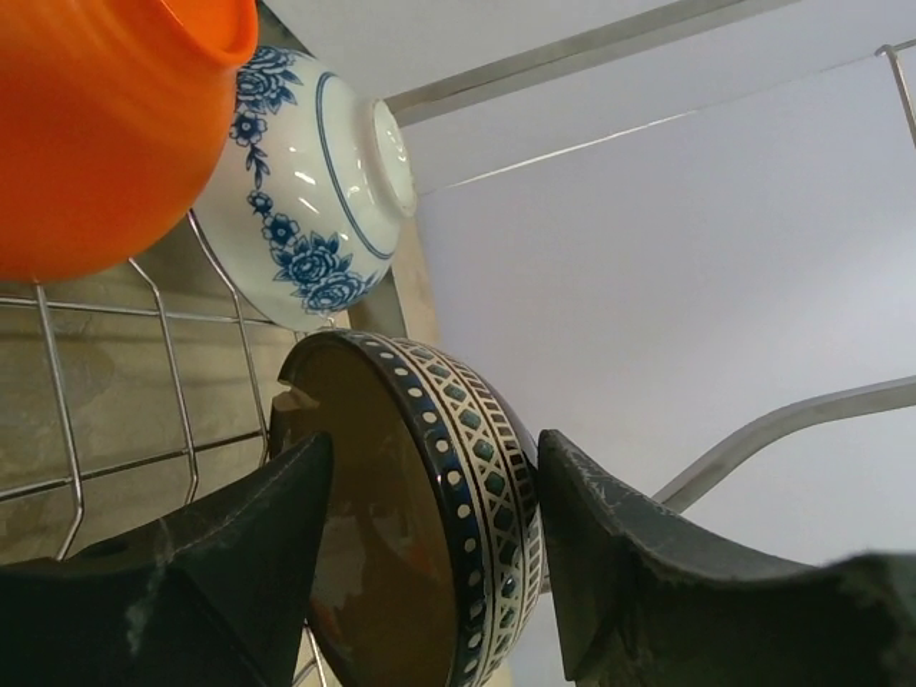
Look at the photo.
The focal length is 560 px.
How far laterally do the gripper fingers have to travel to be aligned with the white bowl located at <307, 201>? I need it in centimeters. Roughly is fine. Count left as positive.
5
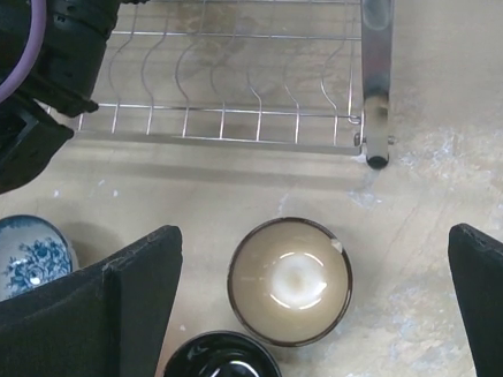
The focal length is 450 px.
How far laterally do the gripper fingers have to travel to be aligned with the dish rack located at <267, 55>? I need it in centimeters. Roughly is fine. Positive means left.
5
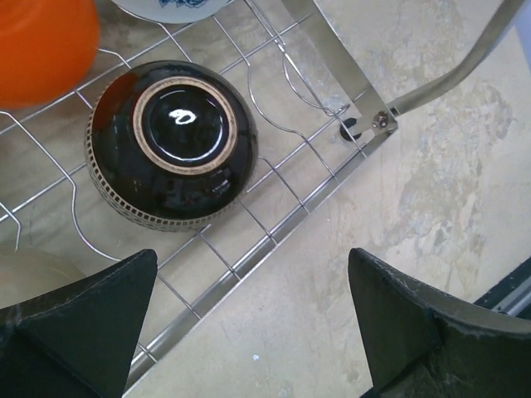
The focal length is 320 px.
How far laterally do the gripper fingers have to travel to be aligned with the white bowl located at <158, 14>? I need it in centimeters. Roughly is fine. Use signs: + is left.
7
